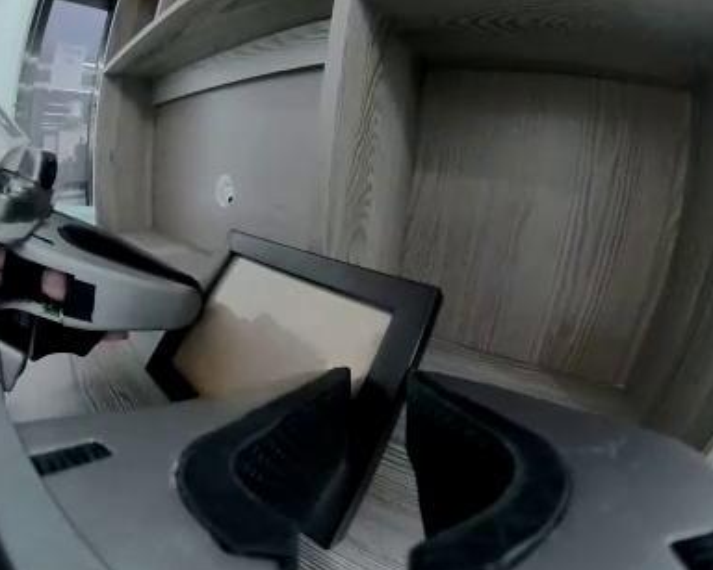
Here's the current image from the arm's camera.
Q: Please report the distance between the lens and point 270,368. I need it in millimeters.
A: 133 mm
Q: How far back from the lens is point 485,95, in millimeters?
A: 193 mm
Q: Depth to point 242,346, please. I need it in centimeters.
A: 14.0 cm
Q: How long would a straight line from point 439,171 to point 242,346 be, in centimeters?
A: 21.3 cm
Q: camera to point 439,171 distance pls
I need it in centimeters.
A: 23.6 cm
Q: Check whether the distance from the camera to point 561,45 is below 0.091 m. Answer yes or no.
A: no
